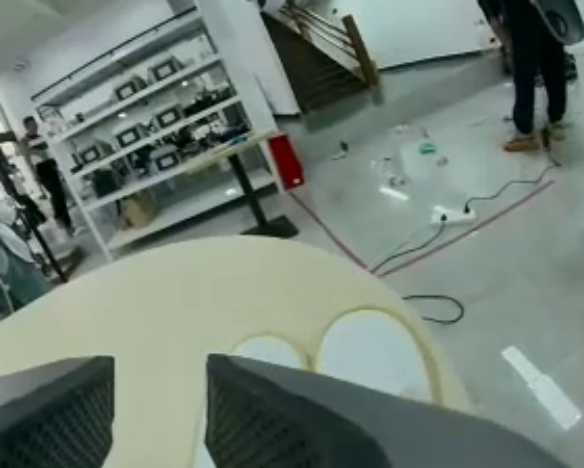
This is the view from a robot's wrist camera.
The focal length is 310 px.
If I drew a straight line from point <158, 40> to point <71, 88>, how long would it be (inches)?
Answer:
about 42 in
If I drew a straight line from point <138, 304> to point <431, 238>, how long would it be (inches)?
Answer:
about 69 in
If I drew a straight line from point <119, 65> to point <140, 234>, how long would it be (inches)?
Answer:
about 72 in
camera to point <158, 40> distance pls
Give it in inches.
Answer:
about 101 in
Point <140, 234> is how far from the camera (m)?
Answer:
about 3.07 m
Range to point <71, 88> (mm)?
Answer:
about 2484 mm
